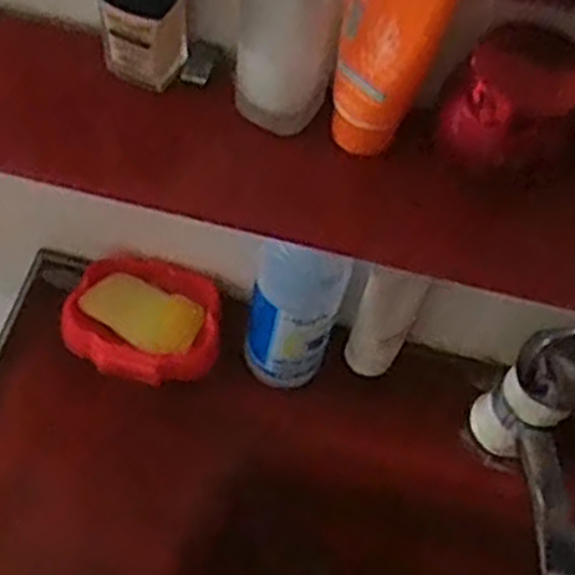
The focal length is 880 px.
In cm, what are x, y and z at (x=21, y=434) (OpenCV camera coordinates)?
(-20.5, 11.4, 67.0)

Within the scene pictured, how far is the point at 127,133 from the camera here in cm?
53.8

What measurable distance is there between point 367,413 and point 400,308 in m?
0.113

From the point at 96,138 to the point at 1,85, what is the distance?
2.52 inches

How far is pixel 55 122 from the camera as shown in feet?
1.768

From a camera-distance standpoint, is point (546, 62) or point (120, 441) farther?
point (120, 441)

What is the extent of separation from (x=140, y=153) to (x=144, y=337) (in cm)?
20.2

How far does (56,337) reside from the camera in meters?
0.710

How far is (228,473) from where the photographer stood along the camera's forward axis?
693 mm

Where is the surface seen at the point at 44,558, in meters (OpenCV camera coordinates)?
(-0.178, 0.198, 0.636)

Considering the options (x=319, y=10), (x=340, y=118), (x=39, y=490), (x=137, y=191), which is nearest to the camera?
(x=319, y=10)

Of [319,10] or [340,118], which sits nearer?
[319,10]

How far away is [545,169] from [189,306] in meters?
0.335

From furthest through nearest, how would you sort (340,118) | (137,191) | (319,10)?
(137,191)
(340,118)
(319,10)

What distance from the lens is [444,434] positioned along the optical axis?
2.271ft

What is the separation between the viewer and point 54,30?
1.647ft

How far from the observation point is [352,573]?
2.280 feet

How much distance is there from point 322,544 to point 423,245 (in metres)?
0.294

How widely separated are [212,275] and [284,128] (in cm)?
23.3

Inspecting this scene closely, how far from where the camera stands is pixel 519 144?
0.447 metres

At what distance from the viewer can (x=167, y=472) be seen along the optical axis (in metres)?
0.687

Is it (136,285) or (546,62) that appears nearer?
(546,62)

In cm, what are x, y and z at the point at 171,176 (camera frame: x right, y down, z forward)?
(-7.2, -6.9, 54.5)
